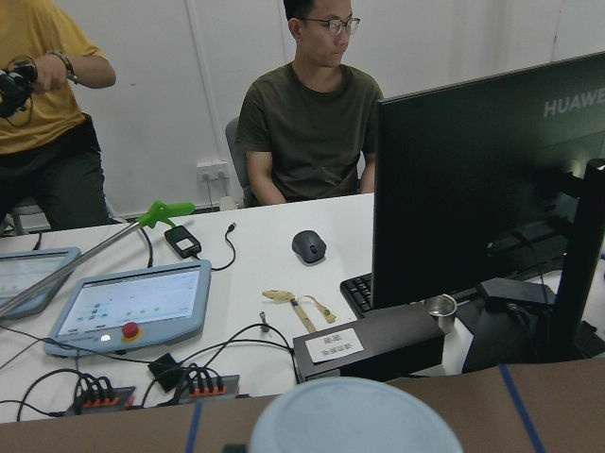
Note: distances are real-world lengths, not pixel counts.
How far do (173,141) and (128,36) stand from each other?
1.791 feet

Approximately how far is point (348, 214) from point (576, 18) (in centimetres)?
114.7

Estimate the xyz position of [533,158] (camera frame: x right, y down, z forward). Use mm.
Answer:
(294, -86, 558)

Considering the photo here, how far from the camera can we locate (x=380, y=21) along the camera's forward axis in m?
2.117

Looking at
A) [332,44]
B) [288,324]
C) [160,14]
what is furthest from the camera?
[160,14]

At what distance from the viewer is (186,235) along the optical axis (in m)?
1.093

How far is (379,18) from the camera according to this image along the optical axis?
211.1cm

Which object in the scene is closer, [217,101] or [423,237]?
[423,237]

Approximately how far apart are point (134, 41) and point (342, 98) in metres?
1.269

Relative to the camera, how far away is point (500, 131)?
0.520 m

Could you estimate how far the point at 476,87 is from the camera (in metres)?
0.481

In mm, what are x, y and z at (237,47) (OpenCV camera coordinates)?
(-322, -870, 2138)

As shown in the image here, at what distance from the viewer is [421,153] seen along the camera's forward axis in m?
0.504

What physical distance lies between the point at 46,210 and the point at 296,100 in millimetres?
878

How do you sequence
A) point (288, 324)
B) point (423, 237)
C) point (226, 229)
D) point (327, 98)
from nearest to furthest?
point (423, 237) → point (288, 324) → point (226, 229) → point (327, 98)

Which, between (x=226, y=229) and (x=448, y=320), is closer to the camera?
(x=448, y=320)

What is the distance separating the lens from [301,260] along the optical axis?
3.232 feet

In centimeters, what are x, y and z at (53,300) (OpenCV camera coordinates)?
(-55.4, 16.8, 96.7)

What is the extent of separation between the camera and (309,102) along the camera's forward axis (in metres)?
1.377

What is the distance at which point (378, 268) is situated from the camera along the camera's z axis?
1.962 ft

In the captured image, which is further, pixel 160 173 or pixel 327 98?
pixel 160 173

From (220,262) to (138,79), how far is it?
1.562 metres

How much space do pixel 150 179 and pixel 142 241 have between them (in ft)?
4.763
